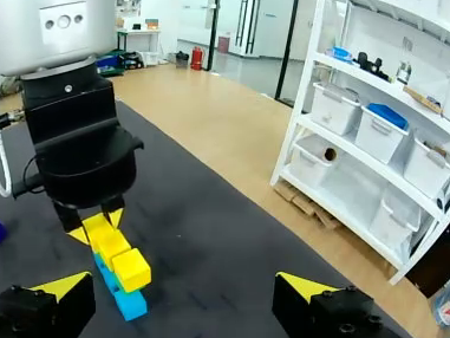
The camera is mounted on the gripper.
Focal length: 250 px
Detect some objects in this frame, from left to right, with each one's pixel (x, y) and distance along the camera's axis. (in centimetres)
- yellow cube: [97, 235]; 26.5 cm
- yellow cube: [115, 244]; 25.9 cm
- yellow cube: [130, 267]; 23.9 cm
- blue block: [132, 305]; 26.3 cm
- white plastic bin: [150, 59]; 403.7 cm
- red fire extinguisher: [197, 53]; 380.2 cm
- white plastic bin: [312, 160]; 140.2 cm
- white plastic bin: [336, 108]; 116.1 cm
- white storage shelf: [358, 213]; 132.1 cm
- white plastic bin: [376, 135]; 101.8 cm
- white storage shelf: [392, 171]; 98.4 cm
- white plastic bin: [397, 218]; 103.5 cm

